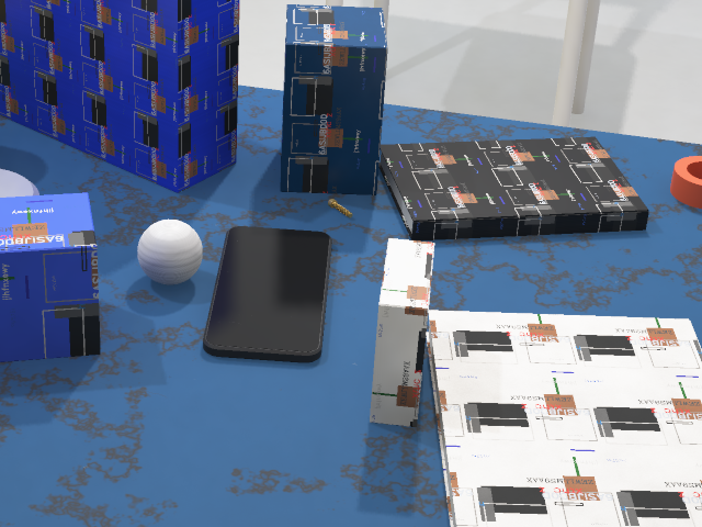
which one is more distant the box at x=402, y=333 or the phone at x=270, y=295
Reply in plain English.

The phone, by depth.

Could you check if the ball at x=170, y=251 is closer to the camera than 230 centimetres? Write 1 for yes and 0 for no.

1

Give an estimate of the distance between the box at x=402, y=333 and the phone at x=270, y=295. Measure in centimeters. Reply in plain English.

About 15.4 centimetres apart.

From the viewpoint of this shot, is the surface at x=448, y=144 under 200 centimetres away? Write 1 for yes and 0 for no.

1

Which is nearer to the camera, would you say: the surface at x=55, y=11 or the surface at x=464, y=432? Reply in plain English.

That's the surface at x=464, y=432.

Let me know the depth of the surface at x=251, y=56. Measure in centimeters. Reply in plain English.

Around 292.7 centimetres.

